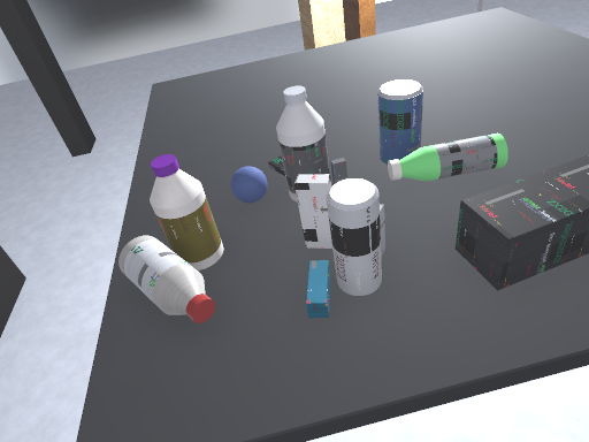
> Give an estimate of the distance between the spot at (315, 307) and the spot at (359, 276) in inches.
About 2.3 in
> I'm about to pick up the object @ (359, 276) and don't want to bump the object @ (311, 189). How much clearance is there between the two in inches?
About 1.5 in
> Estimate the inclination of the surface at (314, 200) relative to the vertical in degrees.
About 0 degrees
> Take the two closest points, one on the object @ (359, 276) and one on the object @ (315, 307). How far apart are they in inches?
About 0.3 in
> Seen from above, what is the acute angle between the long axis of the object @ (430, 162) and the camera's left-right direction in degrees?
About 6 degrees
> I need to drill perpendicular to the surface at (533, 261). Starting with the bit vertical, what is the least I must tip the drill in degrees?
About 90 degrees
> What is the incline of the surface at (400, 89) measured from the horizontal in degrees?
About 0 degrees
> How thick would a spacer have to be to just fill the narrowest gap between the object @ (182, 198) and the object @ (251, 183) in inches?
About 2.8 in
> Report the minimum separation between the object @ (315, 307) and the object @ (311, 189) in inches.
About 1.8 in
